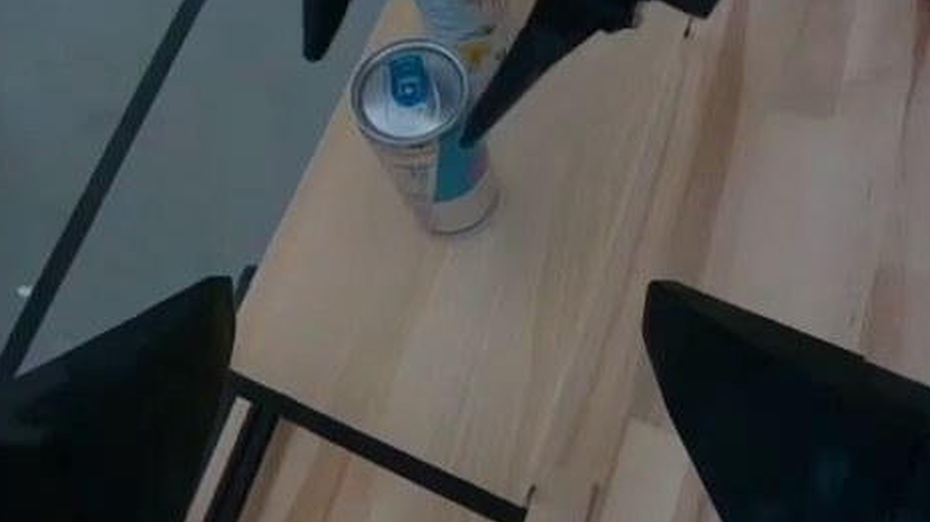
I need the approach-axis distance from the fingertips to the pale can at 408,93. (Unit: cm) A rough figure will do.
Estimated 18 centimetres.

